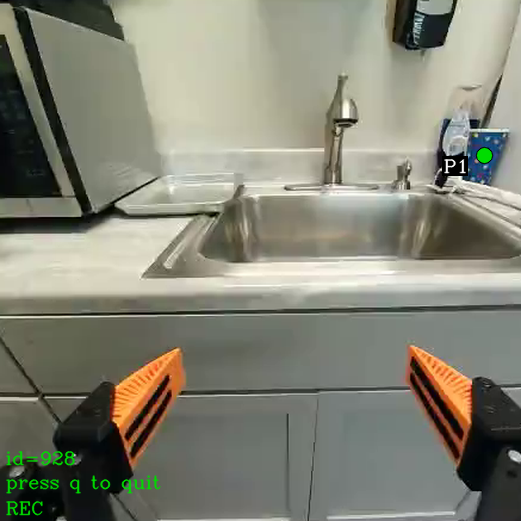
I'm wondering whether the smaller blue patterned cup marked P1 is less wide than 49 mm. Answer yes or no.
no
